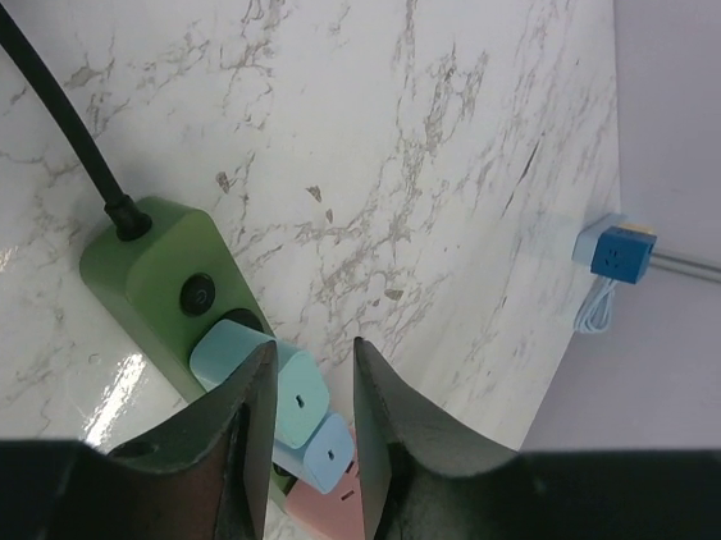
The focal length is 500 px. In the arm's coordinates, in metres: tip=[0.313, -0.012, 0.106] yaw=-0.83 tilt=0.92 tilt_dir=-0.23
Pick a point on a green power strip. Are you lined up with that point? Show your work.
Green power strip: pixel (173, 282)
Where the gripper would land if lowered straight down: (193, 292)
Gap right in the picture ≈ -0.007 m
Gap up in the picture ≈ 0.006 m
Picture right, in the arm's axes = (cos(yaw), sin(yaw)) = (cos(-0.83), sin(-0.83)) = (0.675, -0.738)
Picture up, in the arm's axes = (-sin(yaw), cos(yaw)) = (0.738, 0.675)
Move = gap right × picture right + gap up × picture up = -0.007 × (0.675, -0.738) + 0.006 × (0.738, 0.675) = (0.000, 0.009) m
Target = tip + move = (0.313, -0.012) + (0.000, 0.009) = (0.313, -0.003) m
Length of the move = √(0.000² + 0.009²) = 0.009 m
Lined up (within 0.02 m)? 0.009 < 0.02, so yes
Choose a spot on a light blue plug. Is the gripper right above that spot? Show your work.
Light blue plug: pixel (320, 463)
Where the gripper would land if lowered straight down: (193, 292)
Gap right in the picture ≈ 0.031 m
Gap up in the picture ≈ -0.081 m
Picture right, in the arm's axes = (cos(yaw), sin(yaw)) = (cos(-0.83), sin(-0.83)) = (0.675, -0.738)
Picture up, in the arm's axes = (-sin(yaw), cos(yaw)) = (0.738, 0.675)
Move = gap right × picture right + gap up × picture up = 0.031 × (0.675, -0.738) + (-0.081) × (0.738, 0.675) = (-0.039, -0.078) m
Target = tip + move = (0.313, -0.012) + (-0.039, -0.078) = (0.274, -0.090) m
Length of the move = √((-0.039)² + (-0.078)²) = 0.087 m
Lined up (within 0.02 m)? 0.087 ≥ 0.02, so no
